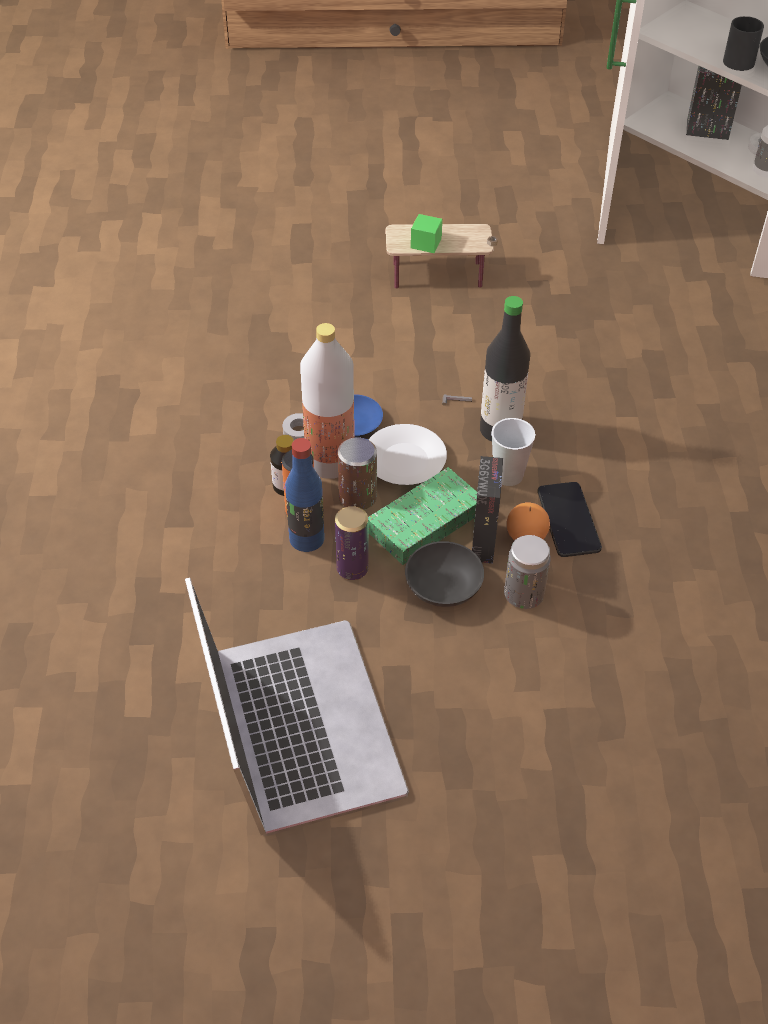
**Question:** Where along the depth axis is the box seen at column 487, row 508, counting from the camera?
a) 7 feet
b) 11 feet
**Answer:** a)

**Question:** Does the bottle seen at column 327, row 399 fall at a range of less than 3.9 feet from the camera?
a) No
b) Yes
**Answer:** a)

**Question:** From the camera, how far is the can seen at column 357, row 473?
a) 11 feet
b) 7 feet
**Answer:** b)

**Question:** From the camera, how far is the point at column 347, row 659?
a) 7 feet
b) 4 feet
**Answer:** a)

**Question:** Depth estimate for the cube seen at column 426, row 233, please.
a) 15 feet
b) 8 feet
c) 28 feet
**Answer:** b)

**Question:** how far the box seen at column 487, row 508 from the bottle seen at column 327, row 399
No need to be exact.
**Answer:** 1 foot.

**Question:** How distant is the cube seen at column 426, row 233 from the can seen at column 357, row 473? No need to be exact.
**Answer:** 2 feet.

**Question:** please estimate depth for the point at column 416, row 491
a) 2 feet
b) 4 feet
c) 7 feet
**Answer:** c)

